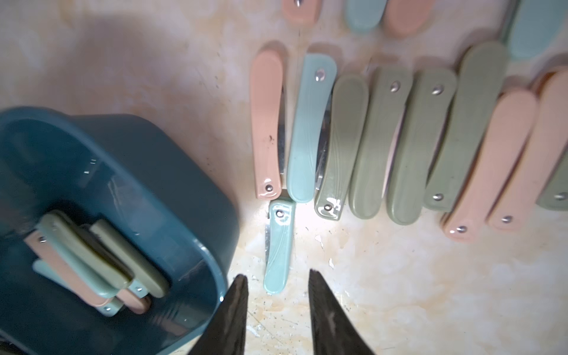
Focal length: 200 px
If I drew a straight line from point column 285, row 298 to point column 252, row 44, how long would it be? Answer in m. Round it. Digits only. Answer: 0.22
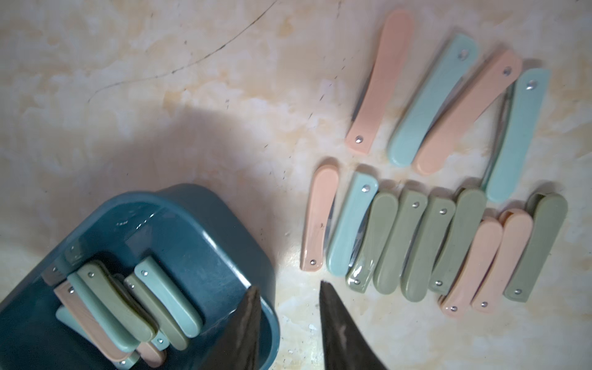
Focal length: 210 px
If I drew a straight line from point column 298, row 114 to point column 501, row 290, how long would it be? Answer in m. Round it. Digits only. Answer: 0.24
